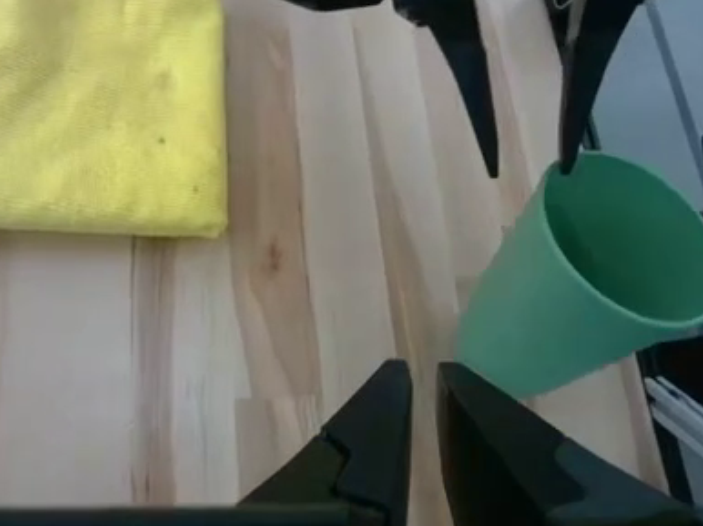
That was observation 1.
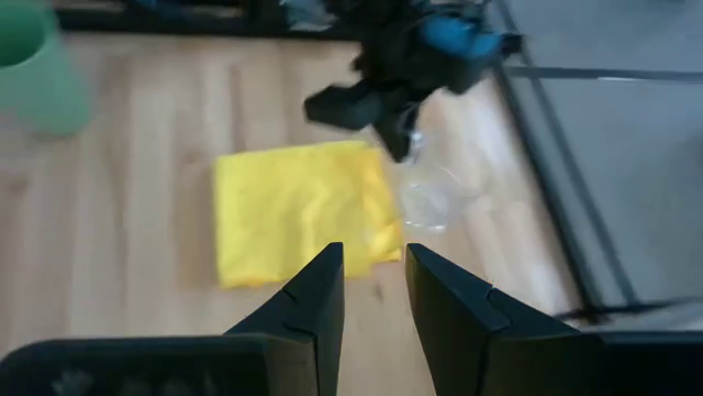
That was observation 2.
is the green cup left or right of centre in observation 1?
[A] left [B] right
[B]
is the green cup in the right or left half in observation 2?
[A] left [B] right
[A]
